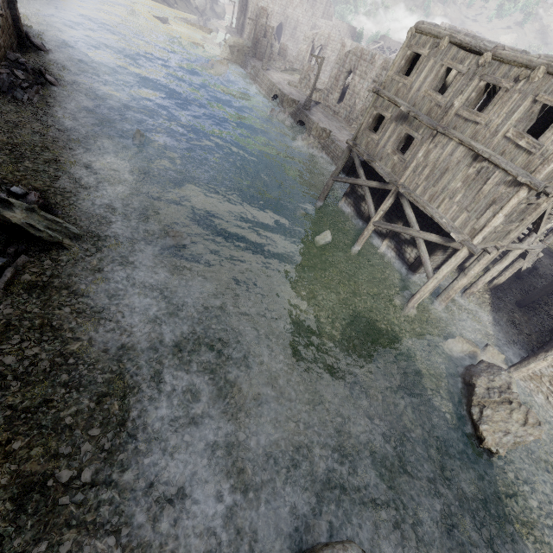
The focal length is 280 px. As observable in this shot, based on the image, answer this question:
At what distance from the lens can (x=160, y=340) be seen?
912 centimetres

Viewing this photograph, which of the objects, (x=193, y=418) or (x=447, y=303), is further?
(x=447, y=303)

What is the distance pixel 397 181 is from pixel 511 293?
10.2m

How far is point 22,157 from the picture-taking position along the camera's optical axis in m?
12.5

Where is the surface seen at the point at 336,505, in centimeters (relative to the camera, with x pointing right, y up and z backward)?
(164, -623, -754)

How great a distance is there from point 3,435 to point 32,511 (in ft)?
5.40

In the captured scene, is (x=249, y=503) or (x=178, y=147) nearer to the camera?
(x=249, y=503)

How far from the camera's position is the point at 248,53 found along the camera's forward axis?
46688 millimetres

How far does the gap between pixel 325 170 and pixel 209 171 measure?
35.2 feet

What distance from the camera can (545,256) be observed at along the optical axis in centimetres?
1944

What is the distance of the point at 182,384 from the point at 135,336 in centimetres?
221

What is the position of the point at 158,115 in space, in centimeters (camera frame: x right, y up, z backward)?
(-977, 1335, -2291)

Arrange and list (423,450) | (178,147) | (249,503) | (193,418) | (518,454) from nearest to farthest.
(249,503), (193,418), (423,450), (518,454), (178,147)

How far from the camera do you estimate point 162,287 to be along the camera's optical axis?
10758 millimetres

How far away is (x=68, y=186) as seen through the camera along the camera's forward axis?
41.2 feet

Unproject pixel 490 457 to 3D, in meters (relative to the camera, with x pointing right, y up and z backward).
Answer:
(7.62, -6.45, -9.85)

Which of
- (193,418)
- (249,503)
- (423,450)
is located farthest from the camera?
(423,450)

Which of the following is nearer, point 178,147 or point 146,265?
point 146,265

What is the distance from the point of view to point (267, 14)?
154 feet

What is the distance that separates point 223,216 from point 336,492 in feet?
43.5

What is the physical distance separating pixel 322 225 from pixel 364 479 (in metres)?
13.7

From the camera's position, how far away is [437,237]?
1261cm

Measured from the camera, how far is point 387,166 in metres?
14.7
